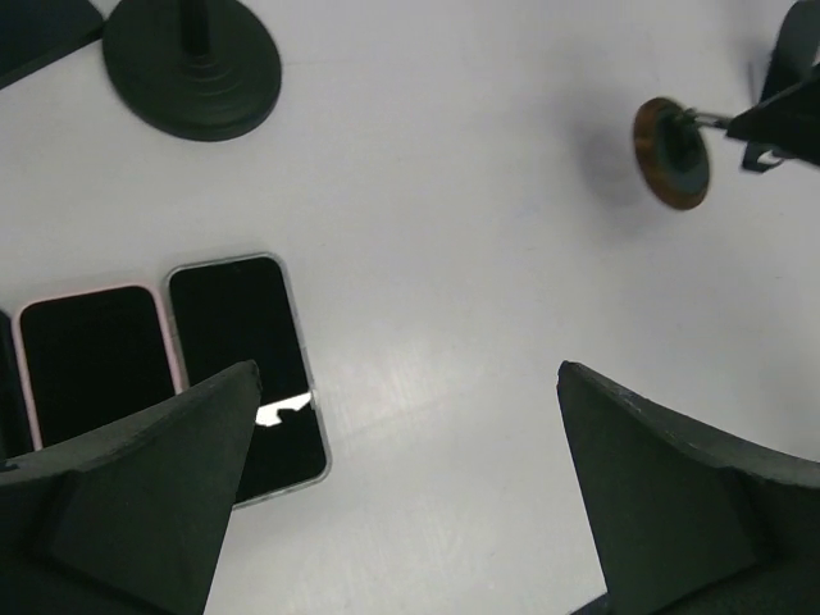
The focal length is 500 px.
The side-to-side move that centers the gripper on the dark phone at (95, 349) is 0.180 m left.
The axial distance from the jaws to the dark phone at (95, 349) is 0.084 m.
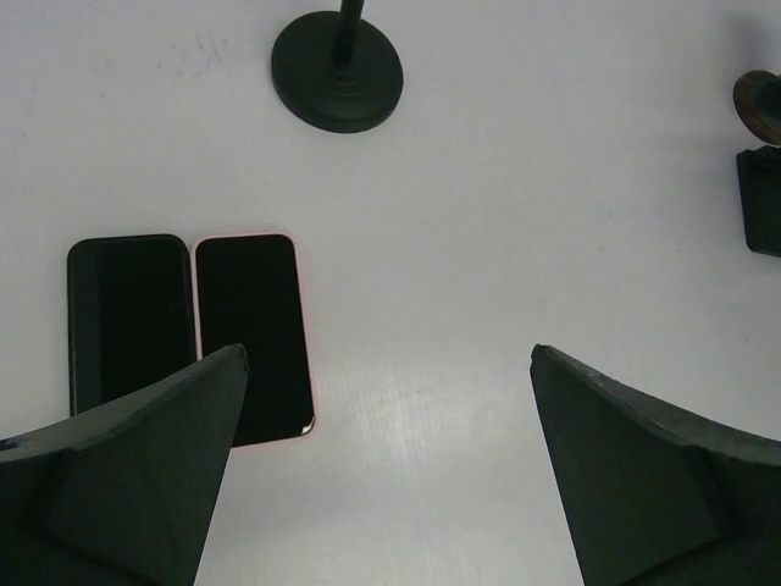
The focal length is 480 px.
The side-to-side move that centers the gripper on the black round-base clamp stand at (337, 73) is 0.044 m left.
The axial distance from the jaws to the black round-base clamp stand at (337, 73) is 0.307 m.
